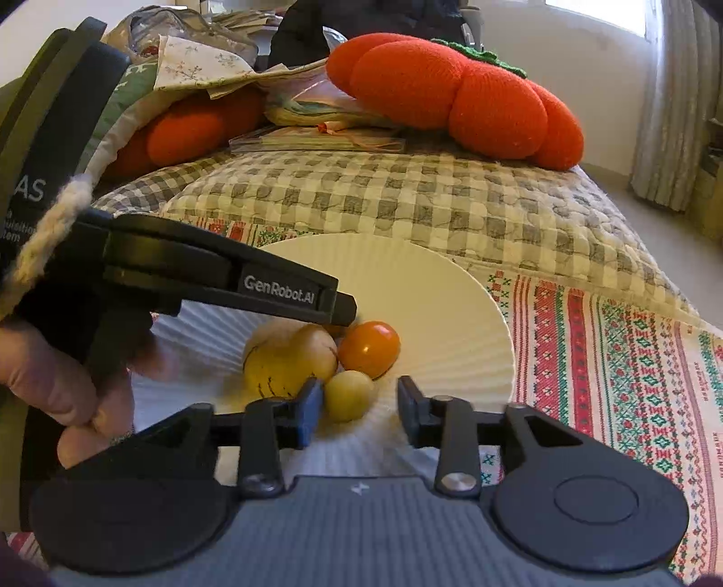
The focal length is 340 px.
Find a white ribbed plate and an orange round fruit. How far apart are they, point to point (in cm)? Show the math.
White ribbed plate: pixel (453, 331), depth ≈ 18.8 cm
Orange round fruit: pixel (370, 347), depth ≈ 18.2 cm
Gap in the image plane ≈ 4.8 cm
Depth gap = 18.8 − 18.2 = 0.6 cm
Total distance = √(gap in the image plane² + depth gap²) = √(4.8² + 0.6²) = 4.8 cm
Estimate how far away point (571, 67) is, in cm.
125.9
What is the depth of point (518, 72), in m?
0.326
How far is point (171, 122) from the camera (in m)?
0.411
